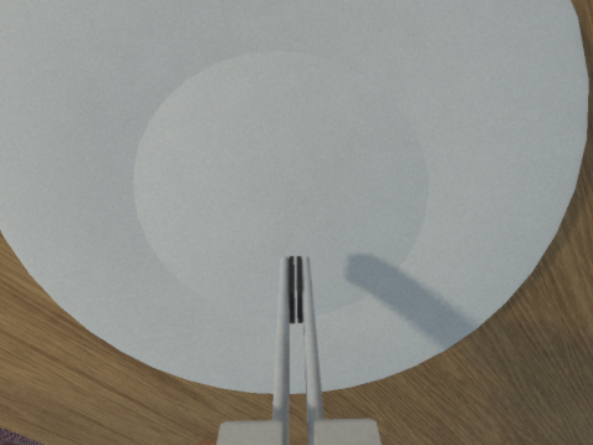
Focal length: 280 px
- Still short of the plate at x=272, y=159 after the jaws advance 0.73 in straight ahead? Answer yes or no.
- Yes.
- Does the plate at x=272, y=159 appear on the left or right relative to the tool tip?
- Left.
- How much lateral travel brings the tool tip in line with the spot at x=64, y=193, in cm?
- 10.9 cm left.
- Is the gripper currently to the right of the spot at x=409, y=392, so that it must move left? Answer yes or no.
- No.
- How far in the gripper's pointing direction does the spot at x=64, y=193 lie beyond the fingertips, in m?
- Roughly 0.023 m.
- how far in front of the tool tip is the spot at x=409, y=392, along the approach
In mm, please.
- Roughly 29 mm.
